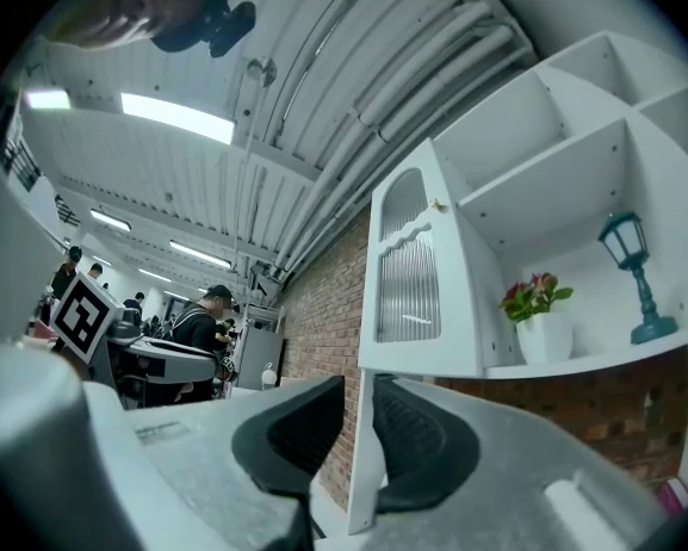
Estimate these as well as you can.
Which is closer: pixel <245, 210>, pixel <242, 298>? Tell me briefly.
That would be pixel <245, 210>.
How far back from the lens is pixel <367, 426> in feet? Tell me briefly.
Approximately 1.2 feet.
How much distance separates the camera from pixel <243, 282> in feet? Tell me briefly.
The camera is 13.2 feet from pixel <243, 282>.
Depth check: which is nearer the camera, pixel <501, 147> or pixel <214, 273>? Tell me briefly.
Pixel <501, 147> is closer to the camera.
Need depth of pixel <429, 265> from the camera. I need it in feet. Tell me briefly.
The camera is 1.1 feet from pixel <429, 265>.
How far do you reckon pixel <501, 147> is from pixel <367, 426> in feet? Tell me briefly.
It comes to 3.0 feet.
